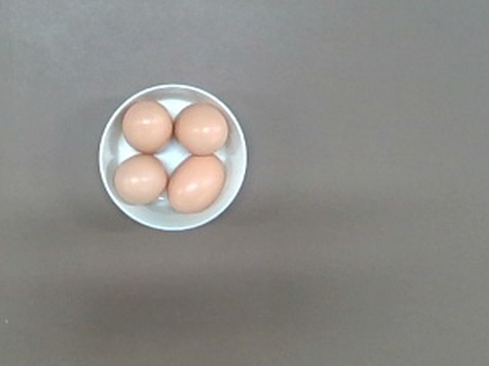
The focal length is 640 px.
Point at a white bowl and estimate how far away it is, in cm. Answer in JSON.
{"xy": [172, 95], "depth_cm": 53.6}
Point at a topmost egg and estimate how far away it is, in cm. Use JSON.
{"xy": [146, 120], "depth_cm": 50.6}
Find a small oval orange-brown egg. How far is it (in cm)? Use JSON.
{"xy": [197, 183], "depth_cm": 51.6}
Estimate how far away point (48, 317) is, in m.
0.581
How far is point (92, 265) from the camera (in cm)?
57.5
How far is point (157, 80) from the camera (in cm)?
55.5
